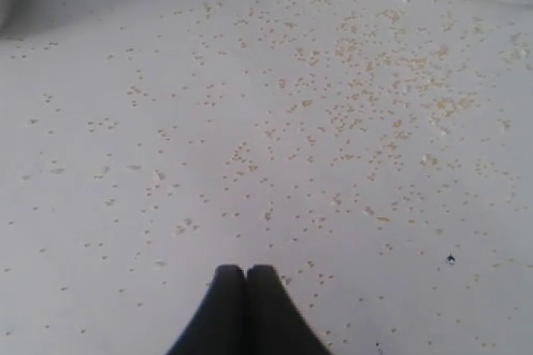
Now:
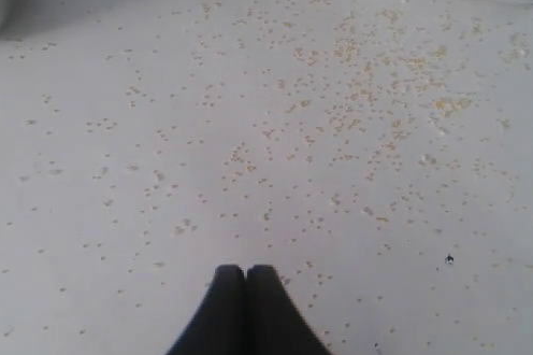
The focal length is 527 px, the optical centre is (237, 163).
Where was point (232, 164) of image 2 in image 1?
[233, 163]
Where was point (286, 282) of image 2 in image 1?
[287, 282]
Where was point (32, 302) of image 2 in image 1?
[33, 302]
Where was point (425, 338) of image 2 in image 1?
[426, 338]
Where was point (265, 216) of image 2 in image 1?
[267, 216]
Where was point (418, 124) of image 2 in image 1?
[419, 124]
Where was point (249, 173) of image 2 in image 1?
[251, 173]
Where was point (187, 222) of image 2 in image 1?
[188, 221]
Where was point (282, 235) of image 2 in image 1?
[283, 234]
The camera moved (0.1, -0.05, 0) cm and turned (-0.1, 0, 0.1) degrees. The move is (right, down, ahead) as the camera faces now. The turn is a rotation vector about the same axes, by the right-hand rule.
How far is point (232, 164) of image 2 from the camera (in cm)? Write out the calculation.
Match in image 1: (233, 163)
Lens distortion: small
With the camera's turn undone = (233, 163) rotated by (0.1, 0, -0.1) degrees = (233, 162)
Shift in y = 162 - 164 = -2 px, too small to triangulate
Depth by eye ≈ 30.2 cm
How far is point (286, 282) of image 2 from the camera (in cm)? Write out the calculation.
Match in image 1: (287, 282)
Lens distortion: small
With the camera's turn undone = (287, 282) rotated by (0.1, 0, -0.1) degrees = (287, 281)
Shift in x = 287 - 286 = 1 px, too small to triangulate
Depth by eye ≈ 28.4 cm
